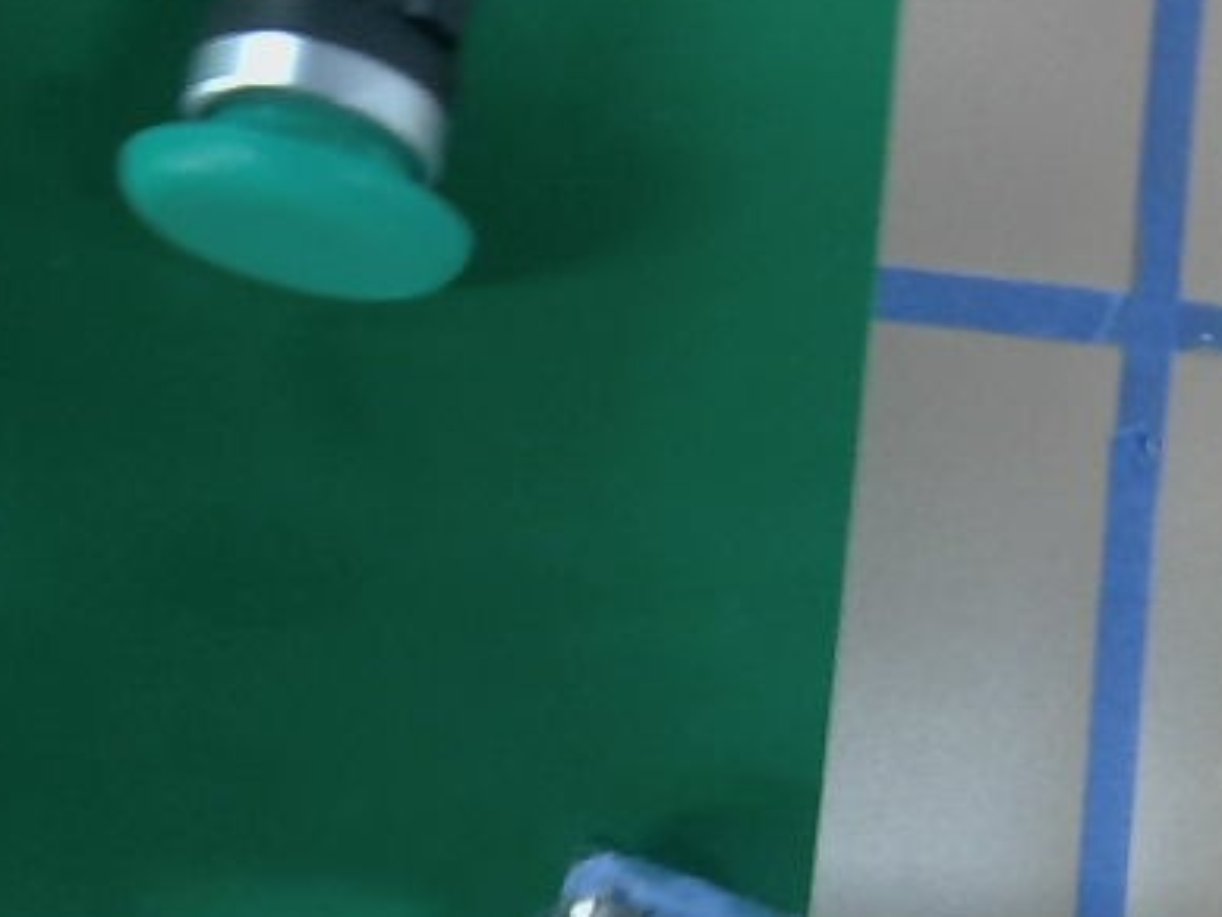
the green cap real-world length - 38 mm.
